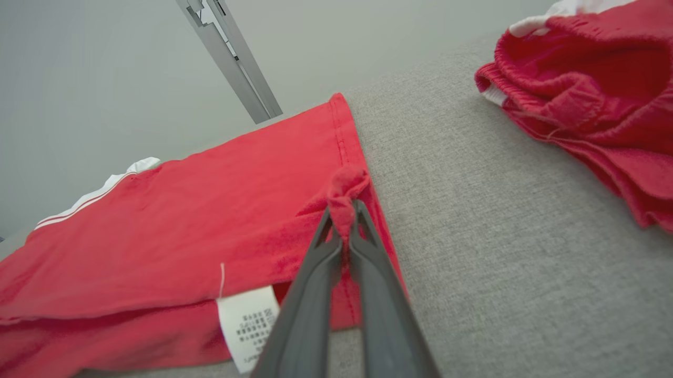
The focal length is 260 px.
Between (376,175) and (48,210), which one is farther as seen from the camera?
(48,210)

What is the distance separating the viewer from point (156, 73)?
0.54 metres

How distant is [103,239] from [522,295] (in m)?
0.31

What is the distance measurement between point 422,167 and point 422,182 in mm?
13

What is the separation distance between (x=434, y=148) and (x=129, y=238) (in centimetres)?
24.7

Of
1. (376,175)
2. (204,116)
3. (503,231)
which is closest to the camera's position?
(503,231)

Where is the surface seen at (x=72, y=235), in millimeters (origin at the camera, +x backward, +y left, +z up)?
(-251, 263, -50)

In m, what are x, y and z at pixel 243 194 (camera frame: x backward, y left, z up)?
(-0.198, 0.070, -0.006)

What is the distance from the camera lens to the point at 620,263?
97 millimetres

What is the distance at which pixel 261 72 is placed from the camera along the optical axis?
0.56m

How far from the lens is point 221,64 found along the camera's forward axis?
544mm

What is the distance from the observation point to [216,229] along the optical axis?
180mm

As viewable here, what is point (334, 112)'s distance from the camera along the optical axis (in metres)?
0.25

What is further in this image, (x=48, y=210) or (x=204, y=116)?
(x=48, y=210)

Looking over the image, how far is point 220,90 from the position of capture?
0.58m

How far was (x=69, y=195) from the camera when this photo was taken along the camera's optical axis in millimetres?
714

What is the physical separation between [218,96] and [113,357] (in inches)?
22.18

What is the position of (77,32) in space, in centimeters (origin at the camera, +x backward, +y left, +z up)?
(-47.4, 49.8, 29.9)

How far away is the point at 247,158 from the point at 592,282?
9.42 inches

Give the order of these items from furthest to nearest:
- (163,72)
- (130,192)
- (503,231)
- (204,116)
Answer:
(204,116)
(163,72)
(130,192)
(503,231)

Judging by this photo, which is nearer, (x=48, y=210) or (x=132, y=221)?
(x=132, y=221)

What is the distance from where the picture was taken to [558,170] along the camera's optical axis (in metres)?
0.13

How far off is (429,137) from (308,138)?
101mm
